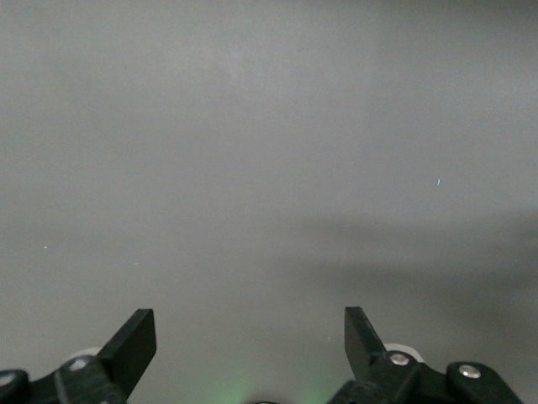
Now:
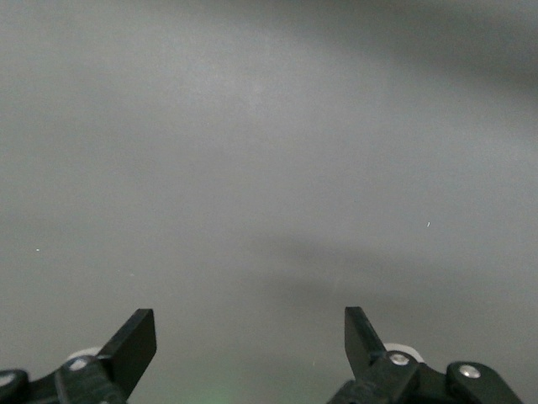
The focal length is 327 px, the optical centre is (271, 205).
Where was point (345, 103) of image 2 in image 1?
[332, 59]
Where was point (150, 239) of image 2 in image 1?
[148, 226]
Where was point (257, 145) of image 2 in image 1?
[244, 116]
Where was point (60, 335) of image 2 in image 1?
[77, 327]
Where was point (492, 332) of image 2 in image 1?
[522, 293]
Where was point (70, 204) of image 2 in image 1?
[67, 198]
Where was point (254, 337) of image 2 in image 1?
[264, 317]
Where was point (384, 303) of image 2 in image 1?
[397, 271]
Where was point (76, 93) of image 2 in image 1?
[56, 86]
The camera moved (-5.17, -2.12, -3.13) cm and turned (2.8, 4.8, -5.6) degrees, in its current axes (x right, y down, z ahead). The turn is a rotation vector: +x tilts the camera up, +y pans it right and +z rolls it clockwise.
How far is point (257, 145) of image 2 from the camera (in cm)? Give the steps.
Match in image 1: (244, 116)
Lens distortion: small
Corrected for the turn = (244, 116) rotated by (-2.8, -4.8, 5.6) degrees = (225, 129)
Shift in x = 225 - 257 = -32 px
Pixels from centre = 225 - 271 = -46 px
Depth = (focal length · move right - pixels from centre · move ahead) / shift = (327 · (-5.17) - (-46) · (-3.13)) / (-32) = (-1690.59 - 143.98) / (-32) = -1834.57 / (-32) = 57.3 cm
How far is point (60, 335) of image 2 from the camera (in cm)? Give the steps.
Match in image 1: (77, 327)
Lens distortion: small
Corrected for the turn = (77, 327) rotated by (-2.8, -4.8, 5.6) degrees = (21, 331)
Shift in x = 21 - 60 = -39 px
Pixels from centre = 21 - 271 = -250 px
Depth = (focal length · move right - pixels from centre · move ahead) / shift = (327 · (-5.17) - (-250) · (-3.13)) / (-39) = (-1690.59 - 782.5) / (-39) = -2473.09 / (-39) = 63.4 cm
